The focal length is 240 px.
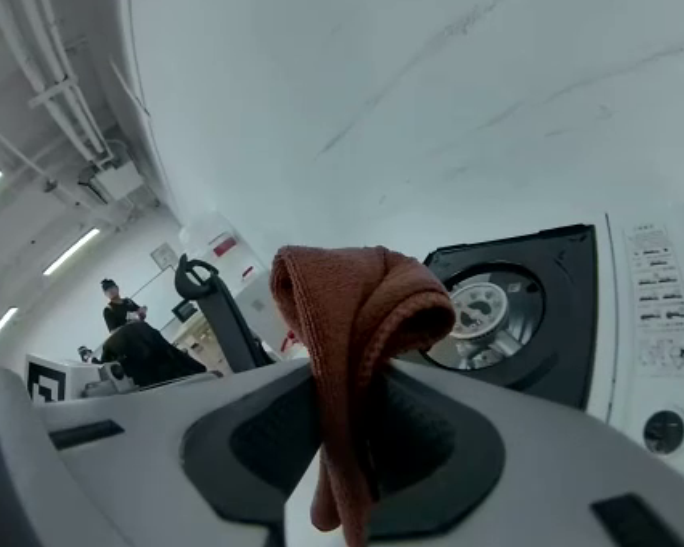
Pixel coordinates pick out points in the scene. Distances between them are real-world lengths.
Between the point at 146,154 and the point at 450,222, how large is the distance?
3306 millimetres

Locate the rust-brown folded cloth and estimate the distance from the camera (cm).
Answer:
(354, 313), 9.6 cm

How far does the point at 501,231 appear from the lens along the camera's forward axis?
0.953 ft

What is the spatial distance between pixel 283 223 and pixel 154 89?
0.978 metres

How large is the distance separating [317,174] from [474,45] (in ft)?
1.209

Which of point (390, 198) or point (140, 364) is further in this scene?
point (140, 364)

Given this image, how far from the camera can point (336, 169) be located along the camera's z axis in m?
0.427

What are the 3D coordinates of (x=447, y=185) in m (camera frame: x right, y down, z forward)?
(0.145, -0.119, 0.301)

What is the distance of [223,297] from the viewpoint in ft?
2.466

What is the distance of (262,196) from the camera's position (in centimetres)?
74.8

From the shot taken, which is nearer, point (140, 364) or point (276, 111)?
point (276, 111)

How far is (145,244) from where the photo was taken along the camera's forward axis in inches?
154.19

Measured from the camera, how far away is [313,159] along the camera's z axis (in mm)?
450

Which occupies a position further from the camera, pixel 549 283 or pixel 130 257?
pixel 130 257

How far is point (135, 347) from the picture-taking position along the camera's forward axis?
1.439 meters

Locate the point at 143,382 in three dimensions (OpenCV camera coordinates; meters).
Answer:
(-1.475, 0.860, 1.491)

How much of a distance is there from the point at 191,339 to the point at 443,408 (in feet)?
12.745

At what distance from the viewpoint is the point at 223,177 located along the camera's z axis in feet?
2.876
